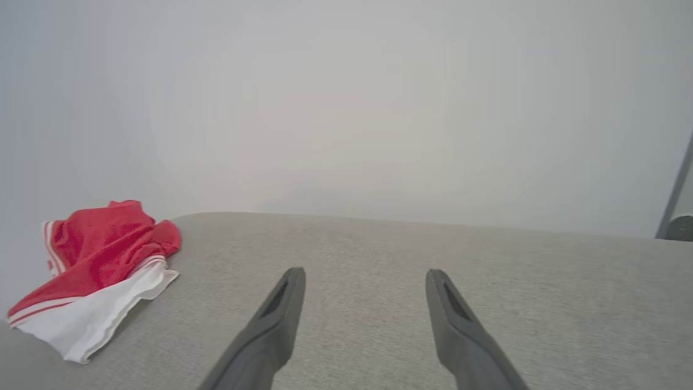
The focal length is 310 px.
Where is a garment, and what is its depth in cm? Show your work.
Location: (109, 246)
Opposite edges: (52, 345), (138, 202)
Size in pixels = sqrt((138 - 52)**2 + (345 - 202)**2) = 167 px
Actual size ~ 20.1 cm
Distance = focal length * actual size / size in pixels = 310 * 20.1 / 167 = 37.3 cm
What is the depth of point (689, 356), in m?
0.185
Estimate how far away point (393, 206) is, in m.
0.635
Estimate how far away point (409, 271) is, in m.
0.297
